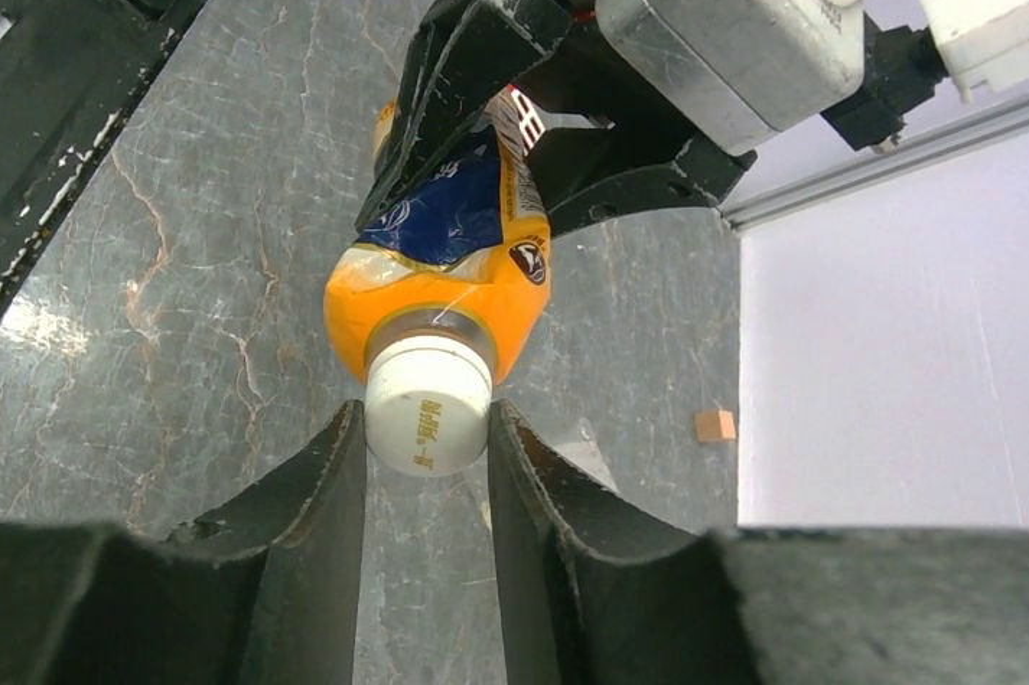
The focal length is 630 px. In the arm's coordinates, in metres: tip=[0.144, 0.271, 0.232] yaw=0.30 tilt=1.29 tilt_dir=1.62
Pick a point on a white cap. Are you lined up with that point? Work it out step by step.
White cap: at (427, 381)
Going straight down, the gripper lands at: (429, 410)
Gap right in the image: about -0.010 m
Gap up in the image: about 0.004 m
Image right, in the arm's axes = (cos(yaw), sin(yaw)) = (cos(0.30), sin(0.30)) = (0.955, 0.296)
Image up, in the arm's axes = (-sin(yaw), cos(yaw)) = (-0.296, 0.955)
Move = gap right * image right + gap up * image up = -0.010 * (0.955, 0.296) + 0.004 * (-0.296, 0.955) = (-0.011, 0.001) m
Target = tip + move = (0.144, 0.271) + (-0.011, 0.001) = (0.133, 0.272) m
Distance to move = sqrt((-0.011)^2 + 0.001^2) = 0.011 m
Lined up (within 0.02 m)? 0.011 < 0.02, so yes
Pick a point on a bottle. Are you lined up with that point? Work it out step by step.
Bottle: at (436, 294)
Going straight down, the gripper lands at: (429, 410)
Gap right in the image: about 0.001 m
Gap up in the image: about 0.030 m
Image right, in the arm's axes = (cos(yaw), sin(yaw)) = (cos(0.30), sin(0.30)) = (0.955, 0.296)
Image up, in the arm's axes = (-sin(yaw), cos(yaw)) = (-0.296, 0.955)
Move = gap right * image right + gap up * image up = 0.001 * (0.955, 0.296) + 0.030 * (-0.296, 0.955) = (-0.008, 0.029) m
Target = tip + move = (0.144, 0.271) + (-0.008, 0.029) = (0.136, 0.300) m
Distance to move = sqrt((-0.008)^2 + 0.029^2) = 0.030 m
Lined up (within 0.02 m)? 0.030 >= 0.02, so no
